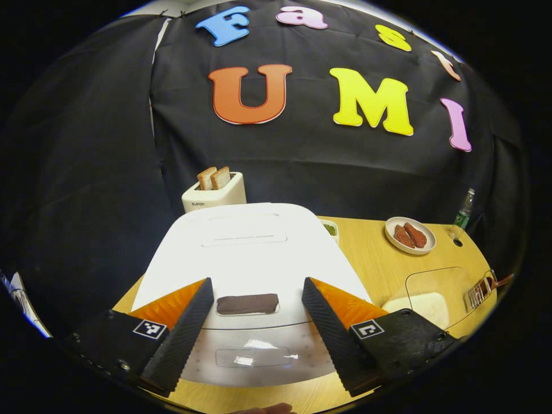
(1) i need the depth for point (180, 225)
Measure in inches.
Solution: 10.4 inches
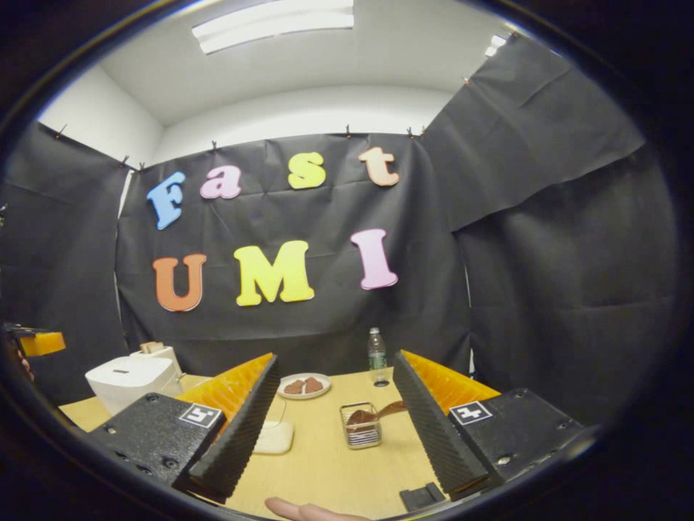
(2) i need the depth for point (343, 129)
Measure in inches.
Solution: 48.1 inches
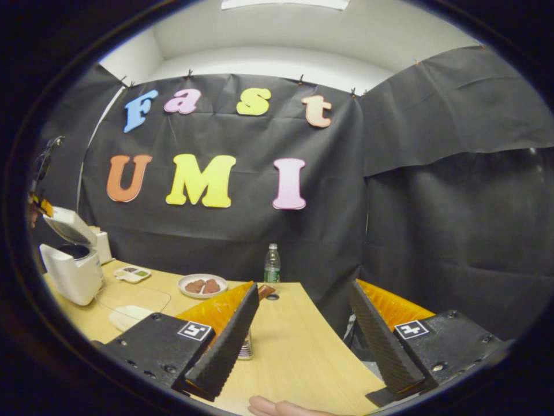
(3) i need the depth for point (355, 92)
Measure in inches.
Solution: 41.3 inches
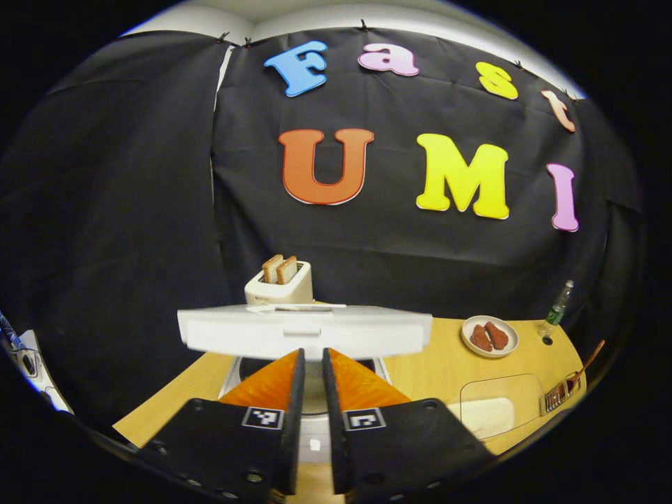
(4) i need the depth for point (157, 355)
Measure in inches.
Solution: 21.5 inches
